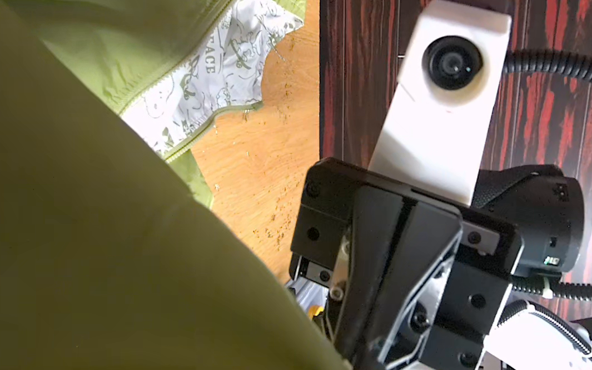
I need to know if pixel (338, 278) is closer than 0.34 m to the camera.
Yes
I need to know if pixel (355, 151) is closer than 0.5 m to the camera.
No
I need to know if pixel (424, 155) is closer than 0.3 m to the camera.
Yes
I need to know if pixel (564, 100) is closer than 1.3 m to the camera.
Yes
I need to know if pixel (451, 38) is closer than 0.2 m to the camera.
Yes
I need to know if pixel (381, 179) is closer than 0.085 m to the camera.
No
